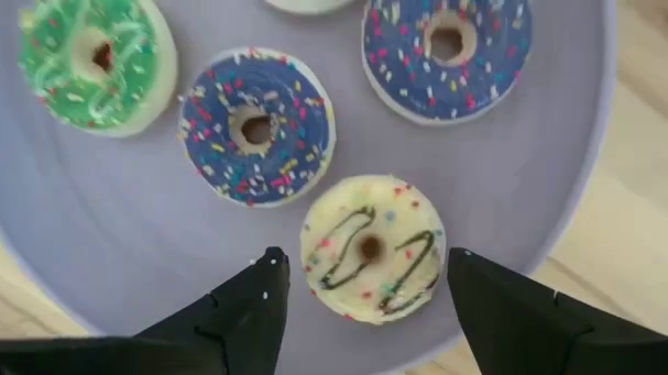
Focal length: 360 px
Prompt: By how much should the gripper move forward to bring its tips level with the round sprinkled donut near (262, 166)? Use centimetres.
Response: 1.5 cm

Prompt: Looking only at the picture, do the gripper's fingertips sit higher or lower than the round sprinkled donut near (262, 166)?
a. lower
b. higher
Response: a

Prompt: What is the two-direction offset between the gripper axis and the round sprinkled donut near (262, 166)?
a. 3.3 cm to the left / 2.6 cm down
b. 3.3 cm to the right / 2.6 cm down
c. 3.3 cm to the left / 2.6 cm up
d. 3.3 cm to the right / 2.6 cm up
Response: c

